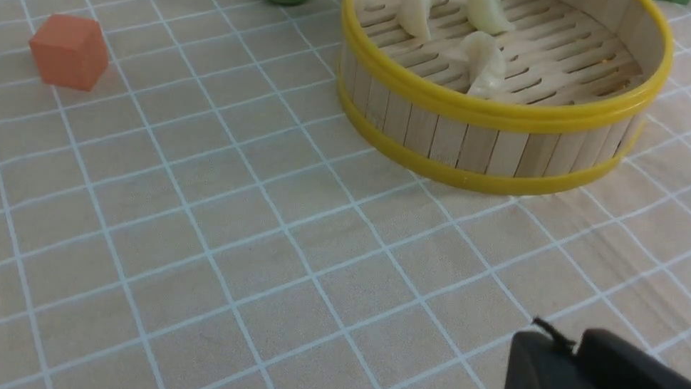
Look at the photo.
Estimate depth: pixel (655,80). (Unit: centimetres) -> I'd say 40.4 cm.
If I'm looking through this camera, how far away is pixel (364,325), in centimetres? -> Around 34.0 cm.
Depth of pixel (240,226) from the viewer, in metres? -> Roughly 0.378 m.
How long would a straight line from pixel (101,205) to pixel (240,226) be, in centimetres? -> Straight line: 8.5 cm.
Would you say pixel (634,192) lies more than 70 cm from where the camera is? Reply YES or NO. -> NO
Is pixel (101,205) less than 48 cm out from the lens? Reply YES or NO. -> YES
